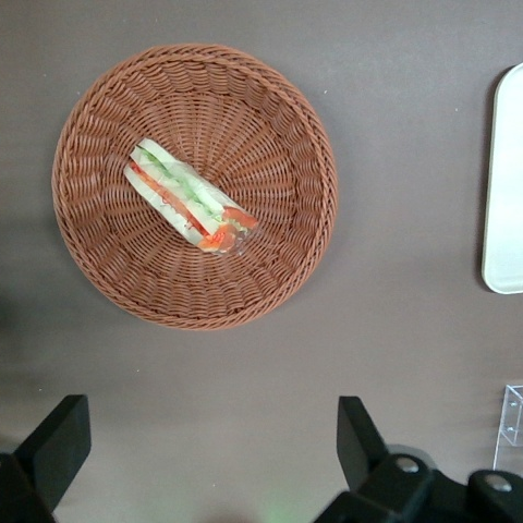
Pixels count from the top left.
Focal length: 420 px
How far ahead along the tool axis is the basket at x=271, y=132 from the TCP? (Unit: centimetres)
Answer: about 32.7 cm
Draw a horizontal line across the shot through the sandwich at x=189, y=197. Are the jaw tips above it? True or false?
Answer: false
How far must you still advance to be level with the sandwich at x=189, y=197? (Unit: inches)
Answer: about 9.6 in
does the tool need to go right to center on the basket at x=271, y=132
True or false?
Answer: true
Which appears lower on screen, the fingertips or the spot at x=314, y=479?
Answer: the spot at x=314, y=479
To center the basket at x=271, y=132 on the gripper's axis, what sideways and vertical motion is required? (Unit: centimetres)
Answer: 4.0 cm right; 14.8 cm up
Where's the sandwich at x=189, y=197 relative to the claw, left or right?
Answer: left
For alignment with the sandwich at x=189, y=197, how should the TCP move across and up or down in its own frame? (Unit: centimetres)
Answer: 4.1 cm left; 7.7 cm up
